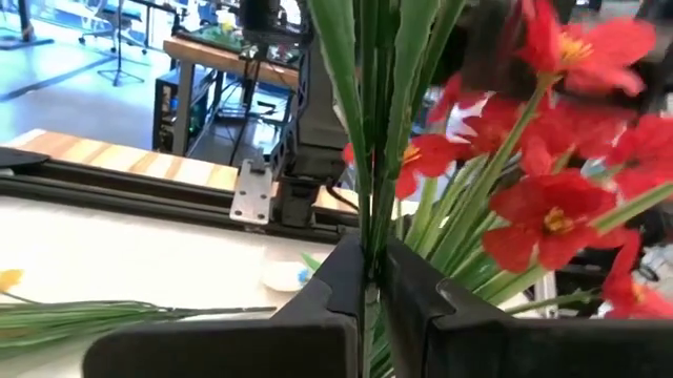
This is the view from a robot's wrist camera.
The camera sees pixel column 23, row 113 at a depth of 197.3 cm.
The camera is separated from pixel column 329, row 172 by 42.6 cm.
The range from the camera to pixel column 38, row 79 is 243.5 cm.
